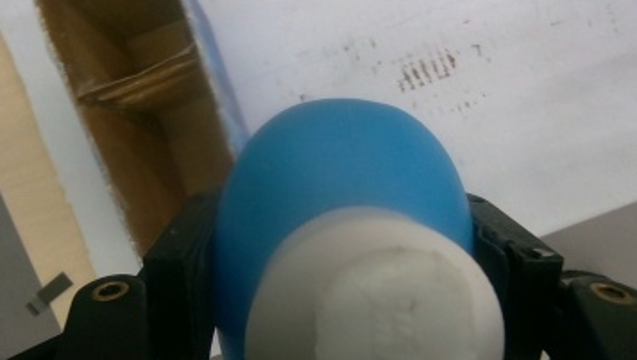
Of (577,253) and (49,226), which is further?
(577,253)

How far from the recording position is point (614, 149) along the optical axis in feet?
1.60

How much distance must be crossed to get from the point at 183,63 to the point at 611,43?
488 mm

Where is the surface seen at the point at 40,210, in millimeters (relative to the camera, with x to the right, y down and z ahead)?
(-347, 38, 460)

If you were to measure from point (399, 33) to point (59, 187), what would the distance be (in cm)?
44.9

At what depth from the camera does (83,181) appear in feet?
1.48

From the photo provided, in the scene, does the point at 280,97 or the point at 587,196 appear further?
the point at 587,196

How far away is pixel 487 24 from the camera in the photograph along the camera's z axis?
1.533 feet

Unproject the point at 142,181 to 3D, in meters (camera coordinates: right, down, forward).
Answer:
(-0.159, 0.002, 0.341)

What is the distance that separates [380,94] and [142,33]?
281mm

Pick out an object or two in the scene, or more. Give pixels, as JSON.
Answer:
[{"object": "bottle", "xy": [337, 197]}]

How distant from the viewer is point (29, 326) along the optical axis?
110.4cm

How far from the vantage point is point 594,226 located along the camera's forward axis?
57.4 centimetres

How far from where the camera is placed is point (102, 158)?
28.9cm

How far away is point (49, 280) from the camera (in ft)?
1.54

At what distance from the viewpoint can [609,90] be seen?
1.586ft

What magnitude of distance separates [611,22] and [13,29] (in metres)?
0.70
